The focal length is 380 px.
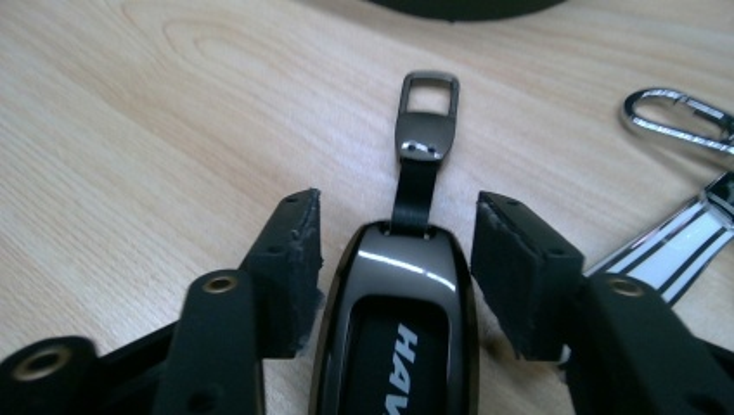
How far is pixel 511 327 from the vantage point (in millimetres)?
78

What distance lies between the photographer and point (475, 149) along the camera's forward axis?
5.28 inches

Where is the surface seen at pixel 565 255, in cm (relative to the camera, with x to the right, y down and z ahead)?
(3.5, 0.9, 6.7)

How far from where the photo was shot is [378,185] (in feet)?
0.430

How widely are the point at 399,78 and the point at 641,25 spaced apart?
10.3 centimetres

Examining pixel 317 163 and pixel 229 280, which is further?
pixel 317 163

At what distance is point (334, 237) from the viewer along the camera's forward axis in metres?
0.124

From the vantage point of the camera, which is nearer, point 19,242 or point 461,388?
point 461,388

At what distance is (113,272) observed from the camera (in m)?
0.124

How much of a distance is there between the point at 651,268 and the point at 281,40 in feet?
0.523

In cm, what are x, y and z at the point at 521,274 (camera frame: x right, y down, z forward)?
(3.0, 1.3, 7.3)

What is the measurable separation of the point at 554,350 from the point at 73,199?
0.529 ft

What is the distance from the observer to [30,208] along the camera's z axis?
0.451ft

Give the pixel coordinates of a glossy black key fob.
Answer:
(393,319)

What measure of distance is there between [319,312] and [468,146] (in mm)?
79

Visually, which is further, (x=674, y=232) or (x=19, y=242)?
(x=19, y=242)

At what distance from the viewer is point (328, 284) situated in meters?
0.103

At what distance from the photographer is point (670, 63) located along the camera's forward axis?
144 mm
